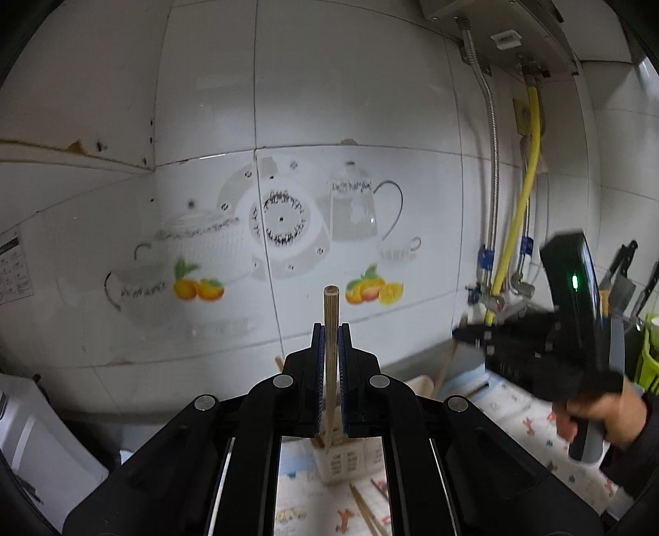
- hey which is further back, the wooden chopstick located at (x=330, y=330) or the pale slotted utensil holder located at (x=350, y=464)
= pale slotted utensil holder
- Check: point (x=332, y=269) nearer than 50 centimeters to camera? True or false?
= True
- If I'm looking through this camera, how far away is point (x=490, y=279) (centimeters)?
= 42.1
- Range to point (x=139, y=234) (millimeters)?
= 236
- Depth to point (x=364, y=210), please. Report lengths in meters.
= 0.330
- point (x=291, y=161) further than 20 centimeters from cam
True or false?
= True
